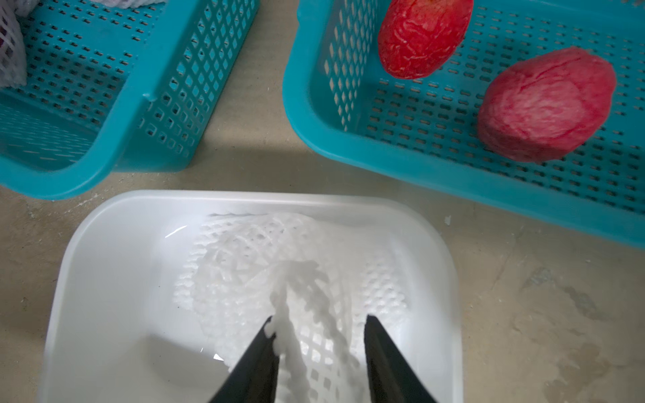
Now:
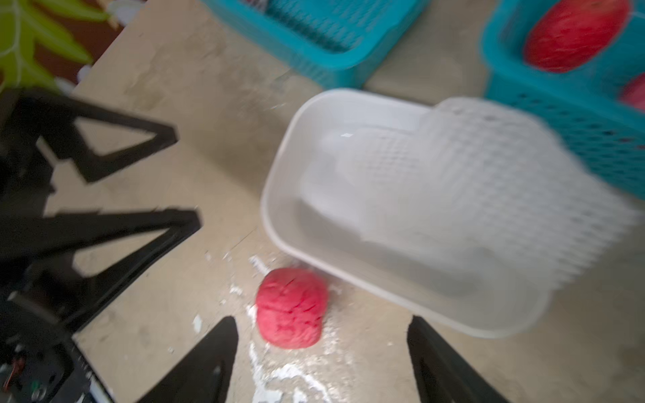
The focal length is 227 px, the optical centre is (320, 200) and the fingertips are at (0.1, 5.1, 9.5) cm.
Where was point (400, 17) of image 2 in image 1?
[155, 80]
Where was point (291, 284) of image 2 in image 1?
out of view
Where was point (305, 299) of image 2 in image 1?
out of view
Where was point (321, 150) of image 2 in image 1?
[162, 259]
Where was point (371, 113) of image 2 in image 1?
[194, 208]
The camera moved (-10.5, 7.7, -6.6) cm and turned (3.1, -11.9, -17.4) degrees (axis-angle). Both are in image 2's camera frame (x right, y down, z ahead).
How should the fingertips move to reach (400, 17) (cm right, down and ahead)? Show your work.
In image 1: (155, 80)
Lens distortion: small
With the camera's turn undone = (155, 80) rotated by (-3.1, 11.9, 17.4) degrees = (256, 75)
Parallax in x = 256 - 400 = -144 px
Pixels from centre = 256 - 320 = -64 px
Depth = (focal length * move right - pixels from centre * move ahead) / parallax = (227 * (-10.5) - (-64) * (-6.6)) / (-144) = (-2383.5 - 422.4) / (-144) = -2805.9 / (-144) = 19.5 cm
Right of the camera ~ 6.9 cm
Down from the camera ~ -14.8 cm
From the fingertips = (right, down, depth) - fingertips = (6.9, -14.8, 19.5) - (0.1, 5.1, 9.5) = (6.8, -19.9, 10.0) cm
If I closed now, would that point be between the fingertips? no
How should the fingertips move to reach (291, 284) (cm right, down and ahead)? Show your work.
In image 1: out of view, so can't triangulate
Estimated depth ~ 20.7 cm
Right of the camera ~ -2.7 cm
Down from the camera ~ 7.1 cm
From the fingertips = (right, down, depth) - fingertips = (-2.7, 7.1, 20.7) - (0.1, 5.1, 9.5) = (-2.8, 2.0, 11.2) cm
If I closed now, would that point be between the fingertips? no
